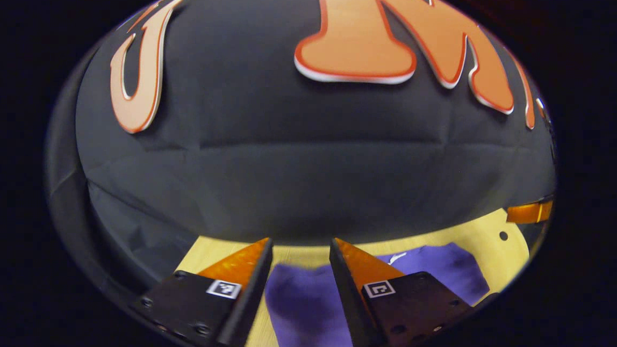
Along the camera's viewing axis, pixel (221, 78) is 5.9 inches out.
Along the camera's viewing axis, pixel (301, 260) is 15.5 inches out.
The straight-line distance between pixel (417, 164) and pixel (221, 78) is 11.3 inches.
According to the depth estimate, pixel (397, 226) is 13.4 inches from the camera.
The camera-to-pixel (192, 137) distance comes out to 8.0 inches.
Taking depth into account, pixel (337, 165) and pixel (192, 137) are 8.3 inches apart.
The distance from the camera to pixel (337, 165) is 8.7 inches.
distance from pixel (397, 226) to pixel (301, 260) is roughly 10.1 inches
